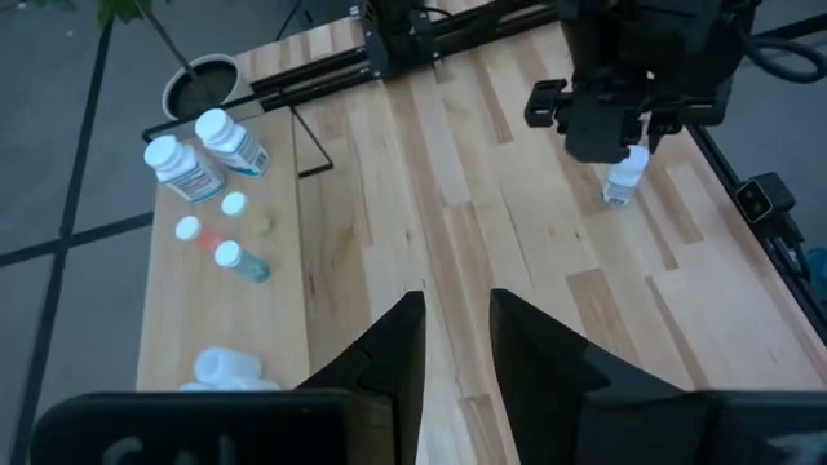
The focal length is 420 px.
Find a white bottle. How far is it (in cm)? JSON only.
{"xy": [225, 136], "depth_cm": 46.7}
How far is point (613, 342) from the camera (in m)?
0.497
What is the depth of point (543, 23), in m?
0.729
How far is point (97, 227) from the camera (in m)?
1.828
